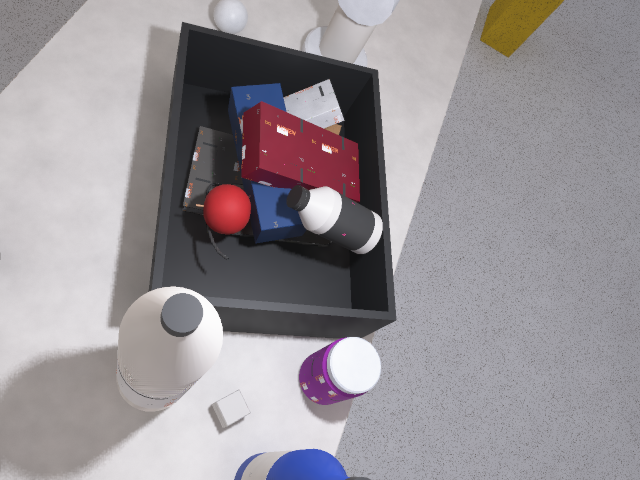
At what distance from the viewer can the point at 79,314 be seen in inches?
25.78

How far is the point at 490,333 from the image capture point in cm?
167.2

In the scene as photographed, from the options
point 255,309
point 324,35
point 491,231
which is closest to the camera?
point 255,309

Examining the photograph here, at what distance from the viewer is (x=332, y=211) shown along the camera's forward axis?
639mm

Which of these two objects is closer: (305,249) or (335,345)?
(335,345)

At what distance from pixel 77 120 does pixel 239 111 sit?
9.46 inches

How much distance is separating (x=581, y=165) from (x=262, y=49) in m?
1.785

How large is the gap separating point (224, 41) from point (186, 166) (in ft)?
0.613

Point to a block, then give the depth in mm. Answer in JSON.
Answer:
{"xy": [231, 408], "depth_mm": 644}

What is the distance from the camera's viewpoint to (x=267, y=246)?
0.775 meters

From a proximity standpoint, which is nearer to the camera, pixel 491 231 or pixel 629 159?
pixel 491 231

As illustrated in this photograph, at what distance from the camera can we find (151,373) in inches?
16.91

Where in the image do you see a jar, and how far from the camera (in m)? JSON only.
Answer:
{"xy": [340, 371], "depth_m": 0.619}

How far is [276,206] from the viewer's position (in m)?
0.686

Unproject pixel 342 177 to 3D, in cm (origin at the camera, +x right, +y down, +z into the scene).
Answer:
(3.1, -8.7, 73.3)

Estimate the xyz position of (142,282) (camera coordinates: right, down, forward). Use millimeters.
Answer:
(-235, 56, 696)

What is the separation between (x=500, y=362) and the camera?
164.4 centimetres

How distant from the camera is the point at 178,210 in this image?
748 mm

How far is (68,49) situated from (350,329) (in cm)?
58.7
